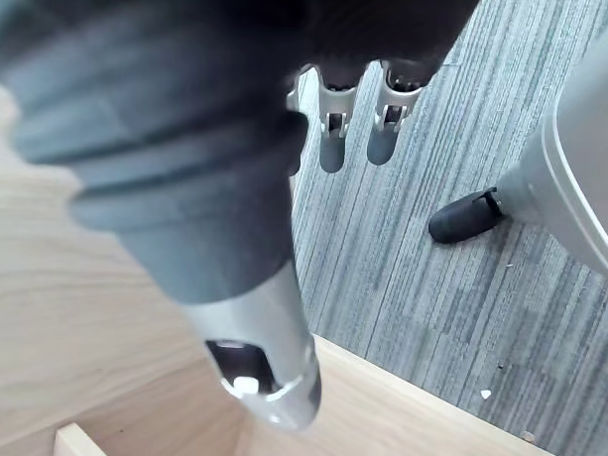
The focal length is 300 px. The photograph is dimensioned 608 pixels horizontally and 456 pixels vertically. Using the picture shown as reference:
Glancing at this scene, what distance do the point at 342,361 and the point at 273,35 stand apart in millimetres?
628

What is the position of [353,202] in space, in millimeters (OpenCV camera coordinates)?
(104, -53, 636)

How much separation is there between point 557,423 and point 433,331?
226mm

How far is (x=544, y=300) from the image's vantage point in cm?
49.3

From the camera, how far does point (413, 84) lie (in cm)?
11.8

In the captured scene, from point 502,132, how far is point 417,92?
503 mm

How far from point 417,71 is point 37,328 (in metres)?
0.357

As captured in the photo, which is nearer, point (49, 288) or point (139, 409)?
point (49, 288)

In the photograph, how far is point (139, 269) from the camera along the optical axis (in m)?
0.350

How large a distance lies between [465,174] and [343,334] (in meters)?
0.393

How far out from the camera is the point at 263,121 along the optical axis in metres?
0.047

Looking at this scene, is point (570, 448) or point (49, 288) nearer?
point (49, 288)

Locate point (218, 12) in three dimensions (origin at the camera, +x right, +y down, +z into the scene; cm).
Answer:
(-1.1, -2.8, 4.0)

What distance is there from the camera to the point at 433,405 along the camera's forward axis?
0.530 m

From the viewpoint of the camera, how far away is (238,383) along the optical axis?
0.066m

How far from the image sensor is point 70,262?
28.4 cm

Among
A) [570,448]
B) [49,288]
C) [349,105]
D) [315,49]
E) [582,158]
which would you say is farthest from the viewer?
[570,448]

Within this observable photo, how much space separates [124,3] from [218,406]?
617 millimetres

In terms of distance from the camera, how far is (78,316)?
11.64 inches

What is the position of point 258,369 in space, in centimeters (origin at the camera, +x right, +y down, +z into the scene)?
(-1.0, 3.0, 6.3)

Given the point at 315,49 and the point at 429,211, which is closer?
the point at 315,49

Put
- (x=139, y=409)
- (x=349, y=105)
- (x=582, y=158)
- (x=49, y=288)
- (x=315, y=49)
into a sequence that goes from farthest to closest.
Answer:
1. (x=139, y=409)
2. (x=49, y=288)
3. (x=582, y=158)
4. (x=349, y=105)
5. (x=315, y=49)

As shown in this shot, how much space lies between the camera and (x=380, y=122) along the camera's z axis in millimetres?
157
